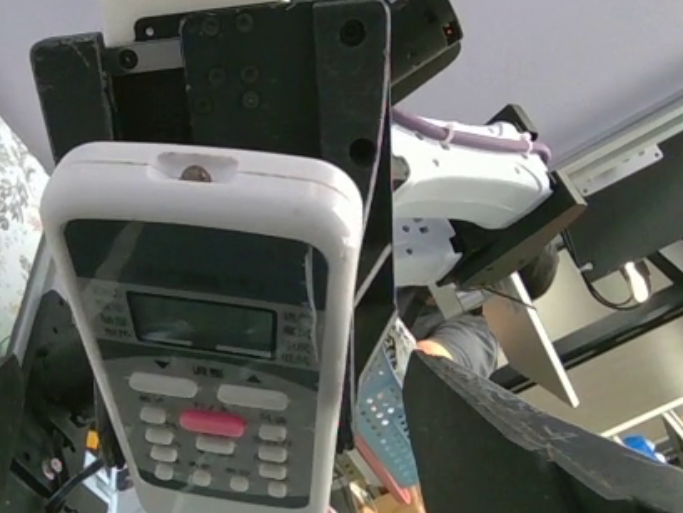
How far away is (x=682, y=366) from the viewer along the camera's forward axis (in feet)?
15.129

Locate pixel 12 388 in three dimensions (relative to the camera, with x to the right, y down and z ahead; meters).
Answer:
(-0.062, 0.025, 0.127)

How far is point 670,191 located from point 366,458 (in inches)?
21.30

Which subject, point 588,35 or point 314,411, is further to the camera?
point 588,35

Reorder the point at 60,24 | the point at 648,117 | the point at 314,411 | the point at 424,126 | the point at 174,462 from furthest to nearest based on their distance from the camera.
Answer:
the point at 648,117
the point at 60,24
the point at 424,126
the point at 174,462
the point at 314,411

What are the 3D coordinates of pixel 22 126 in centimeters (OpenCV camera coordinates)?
(-33.7, -13.9, 72.0)

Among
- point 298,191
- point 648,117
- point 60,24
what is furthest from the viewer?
point 648,117

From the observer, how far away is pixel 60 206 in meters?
0.109

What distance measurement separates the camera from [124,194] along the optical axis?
10.8 cm

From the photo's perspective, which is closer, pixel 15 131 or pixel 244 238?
pixel 244 238

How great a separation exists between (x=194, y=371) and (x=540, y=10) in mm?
740

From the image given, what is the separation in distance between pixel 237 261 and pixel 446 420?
4.4cm

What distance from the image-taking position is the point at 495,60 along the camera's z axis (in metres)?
0.804

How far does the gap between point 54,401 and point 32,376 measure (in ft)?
0.078

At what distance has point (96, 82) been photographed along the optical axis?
201mm

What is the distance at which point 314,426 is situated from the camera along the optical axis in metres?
0.146

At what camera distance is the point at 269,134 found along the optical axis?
0.742 feet

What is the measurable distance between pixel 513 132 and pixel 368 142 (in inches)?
13.51

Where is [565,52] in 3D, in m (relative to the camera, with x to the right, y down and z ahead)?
(0.233, -0.216, 0.817)

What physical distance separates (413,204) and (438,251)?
4.27 inches

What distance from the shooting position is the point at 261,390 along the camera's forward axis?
0.457 feet

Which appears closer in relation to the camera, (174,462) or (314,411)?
(314,411)

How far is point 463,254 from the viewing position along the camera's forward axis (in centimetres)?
56.2
